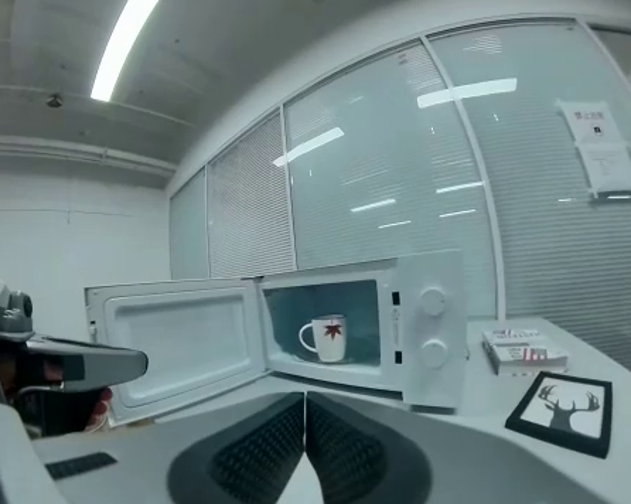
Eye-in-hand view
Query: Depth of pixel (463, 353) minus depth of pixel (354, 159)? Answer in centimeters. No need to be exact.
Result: -93
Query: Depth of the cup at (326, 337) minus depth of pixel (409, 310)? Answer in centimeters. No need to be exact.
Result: 11
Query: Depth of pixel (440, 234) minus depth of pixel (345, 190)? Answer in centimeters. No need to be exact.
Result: -28
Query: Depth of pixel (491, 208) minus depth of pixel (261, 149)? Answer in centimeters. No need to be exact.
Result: -83
